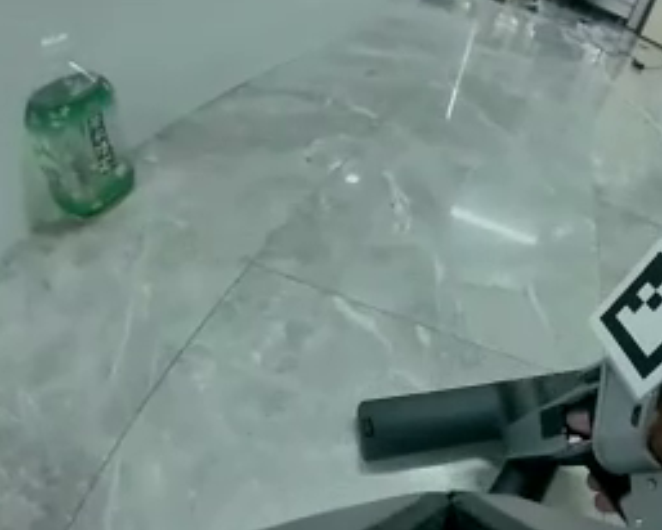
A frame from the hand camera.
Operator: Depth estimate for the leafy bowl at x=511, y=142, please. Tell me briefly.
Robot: I can't tell, because I don't see any leafy bowl.
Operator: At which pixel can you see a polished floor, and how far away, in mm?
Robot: x=426, y=209, 502 millimetres
